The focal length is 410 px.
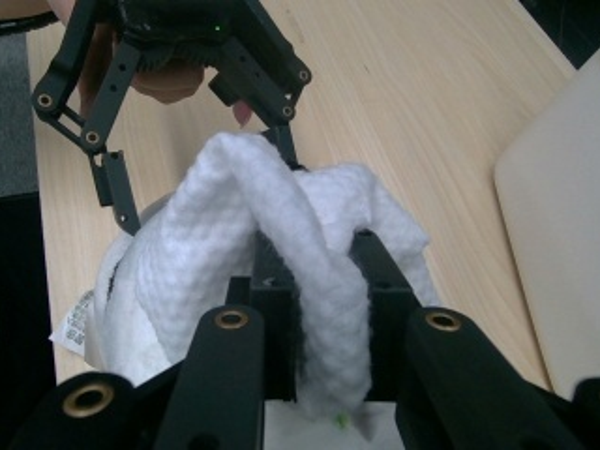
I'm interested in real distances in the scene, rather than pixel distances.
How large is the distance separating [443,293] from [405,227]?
0.883ft

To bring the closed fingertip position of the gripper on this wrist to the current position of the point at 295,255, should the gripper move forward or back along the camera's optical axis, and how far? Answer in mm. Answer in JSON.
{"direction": "back", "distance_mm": 34}

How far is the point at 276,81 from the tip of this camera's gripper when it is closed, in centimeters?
13.4

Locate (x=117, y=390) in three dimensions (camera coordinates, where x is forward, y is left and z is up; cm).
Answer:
(5.5, 2.6, -2.3)

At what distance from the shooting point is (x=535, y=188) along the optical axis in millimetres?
342

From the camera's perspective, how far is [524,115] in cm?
46.2

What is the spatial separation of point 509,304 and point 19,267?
18.35 inches

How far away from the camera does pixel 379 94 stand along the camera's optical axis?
442mm

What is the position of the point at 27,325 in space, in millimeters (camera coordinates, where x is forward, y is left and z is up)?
(376, 265, -98)

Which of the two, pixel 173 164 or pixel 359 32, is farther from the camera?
pixel 359 32

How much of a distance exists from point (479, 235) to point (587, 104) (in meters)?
0.133

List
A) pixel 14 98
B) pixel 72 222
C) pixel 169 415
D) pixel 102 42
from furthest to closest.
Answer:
pixel 14 98 > pixel 72 222 > pixel 102 42 > pixel 169 415

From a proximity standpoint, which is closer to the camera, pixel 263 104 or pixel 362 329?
pixel 362 329

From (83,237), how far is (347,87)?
301mm

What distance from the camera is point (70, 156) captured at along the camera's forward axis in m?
0.350

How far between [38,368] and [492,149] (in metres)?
0.497

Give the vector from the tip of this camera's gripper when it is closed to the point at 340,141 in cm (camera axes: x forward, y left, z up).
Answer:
(29.3, -3.8, 8.9)

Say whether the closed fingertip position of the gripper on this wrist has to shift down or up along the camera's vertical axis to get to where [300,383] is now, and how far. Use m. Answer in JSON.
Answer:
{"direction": "down", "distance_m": 0.025}

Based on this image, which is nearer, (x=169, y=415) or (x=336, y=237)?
(x=169, y=415)

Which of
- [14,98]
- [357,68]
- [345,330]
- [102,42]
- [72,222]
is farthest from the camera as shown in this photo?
[14,98]

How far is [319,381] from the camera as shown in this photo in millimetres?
78

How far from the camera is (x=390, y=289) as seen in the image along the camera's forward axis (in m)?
0.076

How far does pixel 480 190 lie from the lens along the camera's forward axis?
0.405 m

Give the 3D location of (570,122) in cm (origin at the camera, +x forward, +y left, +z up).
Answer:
(30.8, -19.6, 7.4)

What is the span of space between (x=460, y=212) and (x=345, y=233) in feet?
1.078

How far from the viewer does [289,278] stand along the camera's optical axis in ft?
0.255

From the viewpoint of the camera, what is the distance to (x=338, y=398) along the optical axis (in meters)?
0.078
